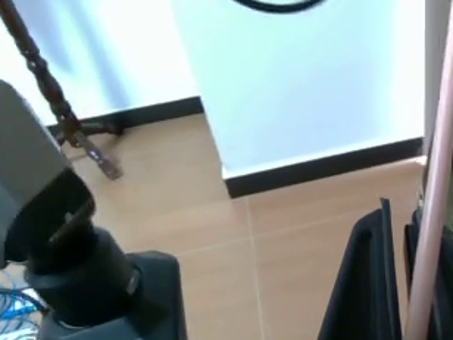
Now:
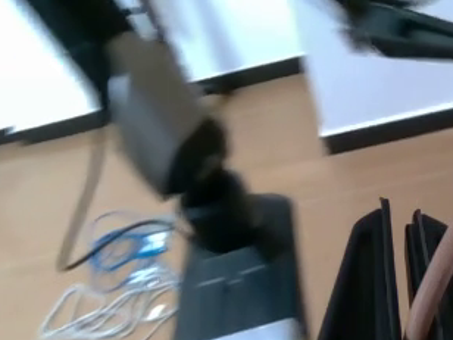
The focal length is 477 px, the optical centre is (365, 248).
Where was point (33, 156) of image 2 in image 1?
out of view
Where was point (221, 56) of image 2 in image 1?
[111, 92]
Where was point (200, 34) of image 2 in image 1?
[86, 67]
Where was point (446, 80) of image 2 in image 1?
[349, 120]
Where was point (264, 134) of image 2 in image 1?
[160, 176]
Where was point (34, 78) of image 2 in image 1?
out of view
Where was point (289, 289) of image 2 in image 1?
out of view
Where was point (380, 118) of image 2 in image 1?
[284, 160]
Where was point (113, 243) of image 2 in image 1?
out of view
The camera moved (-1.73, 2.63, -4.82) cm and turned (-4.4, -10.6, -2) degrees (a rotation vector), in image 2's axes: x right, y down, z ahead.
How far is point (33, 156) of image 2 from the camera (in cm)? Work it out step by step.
In image 1: out of view, so can't triangulate
Depth by eye ≈ 251.1 cm
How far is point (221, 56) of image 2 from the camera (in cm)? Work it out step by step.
In image 1: (111, 92)
Lens distortion: small
With the camera's turn undone = (111, 92) rotated by (4.4, 10.6, 2) degrees = (216, 57)
Shift in x = 216 - 221 = -5 px, too small to triangulate
Depth by eye ≈ 246.6 cm
